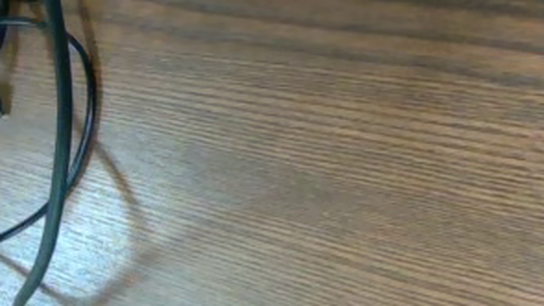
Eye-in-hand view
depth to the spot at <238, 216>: 8.8 inches
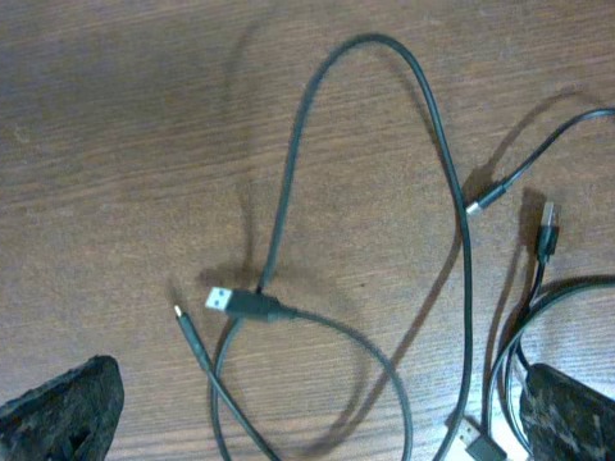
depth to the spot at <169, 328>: 9.7 inches
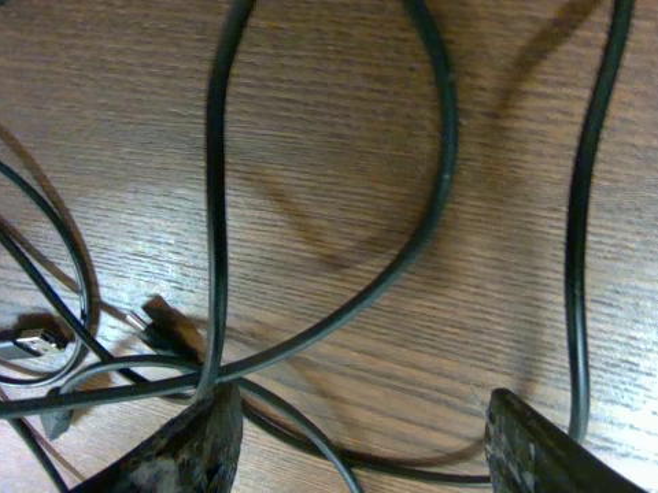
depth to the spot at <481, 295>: 4.4 inches
